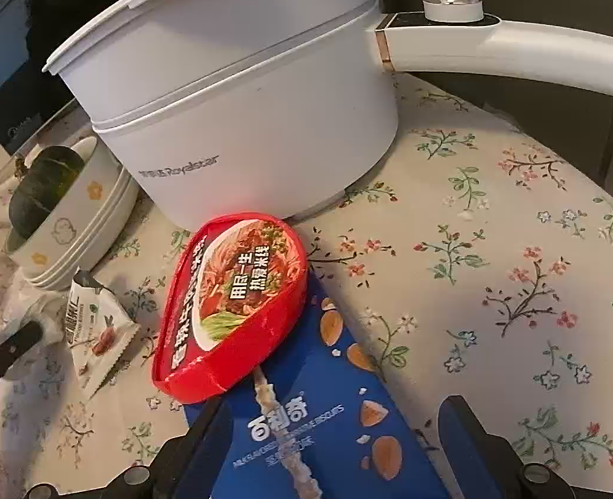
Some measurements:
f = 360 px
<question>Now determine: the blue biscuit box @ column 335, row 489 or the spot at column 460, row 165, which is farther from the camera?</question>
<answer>The spot at column 460, row 165</answer>
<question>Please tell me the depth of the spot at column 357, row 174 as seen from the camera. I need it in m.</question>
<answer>0.238 m</answer>
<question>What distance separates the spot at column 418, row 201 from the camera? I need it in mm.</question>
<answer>228 mm</answer>
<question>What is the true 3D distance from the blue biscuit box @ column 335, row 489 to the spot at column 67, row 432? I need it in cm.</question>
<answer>21.9 cm</answer>
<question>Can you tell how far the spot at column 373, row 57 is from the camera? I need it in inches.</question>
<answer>7.7 in</answer>
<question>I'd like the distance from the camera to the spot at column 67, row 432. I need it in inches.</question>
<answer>8.1 in</answer>
